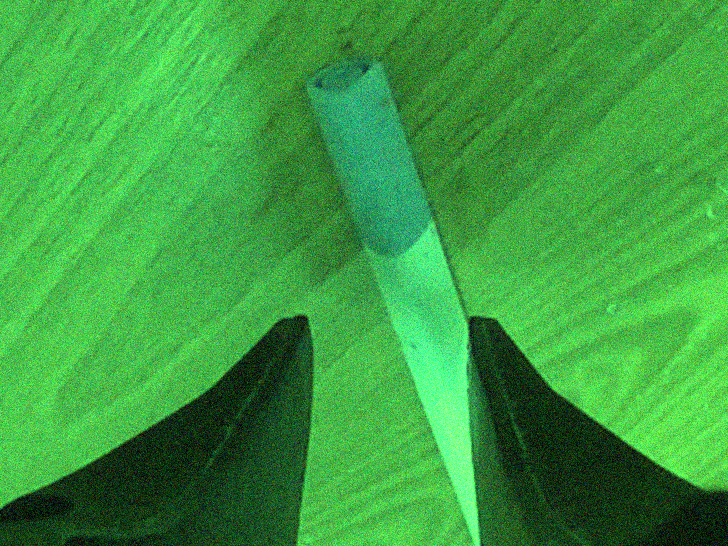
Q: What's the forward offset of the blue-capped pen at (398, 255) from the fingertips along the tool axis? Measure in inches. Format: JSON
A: {"answer_in": 0.4}
